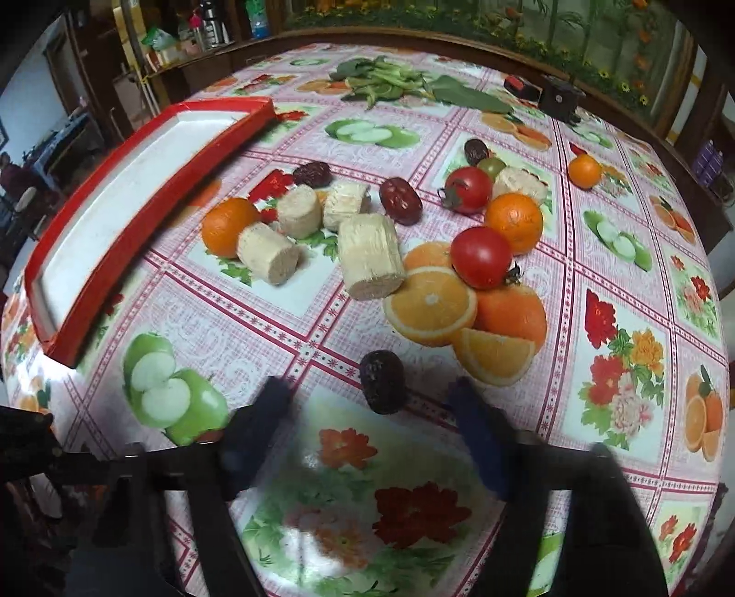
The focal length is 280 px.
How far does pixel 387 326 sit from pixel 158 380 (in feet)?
0.42

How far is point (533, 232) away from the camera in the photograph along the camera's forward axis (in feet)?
0.43

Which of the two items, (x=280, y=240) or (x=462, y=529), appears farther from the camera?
(x=280, y=240)

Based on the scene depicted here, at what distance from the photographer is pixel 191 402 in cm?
11.6

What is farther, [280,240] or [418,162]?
[418,162]

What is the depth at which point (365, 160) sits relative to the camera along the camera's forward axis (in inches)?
7.62

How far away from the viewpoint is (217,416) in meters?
0.11

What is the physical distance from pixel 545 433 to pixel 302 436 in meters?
0.12

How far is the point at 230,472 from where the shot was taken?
0.06 metres

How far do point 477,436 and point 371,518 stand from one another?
5.8 centimetres

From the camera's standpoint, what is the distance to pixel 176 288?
5.81 inches

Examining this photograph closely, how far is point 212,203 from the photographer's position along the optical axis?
181mm

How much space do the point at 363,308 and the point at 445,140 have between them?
0.18 meters

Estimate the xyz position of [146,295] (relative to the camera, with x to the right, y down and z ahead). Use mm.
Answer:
(-144, -7, 145)

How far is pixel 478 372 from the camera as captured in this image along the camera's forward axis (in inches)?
4.85

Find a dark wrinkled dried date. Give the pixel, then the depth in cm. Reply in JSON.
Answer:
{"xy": [382, 382], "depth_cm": 10.8}

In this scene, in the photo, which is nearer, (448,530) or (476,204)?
(448,530)

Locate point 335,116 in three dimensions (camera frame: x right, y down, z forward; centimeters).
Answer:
(-3.0, -19.0, 23.5)
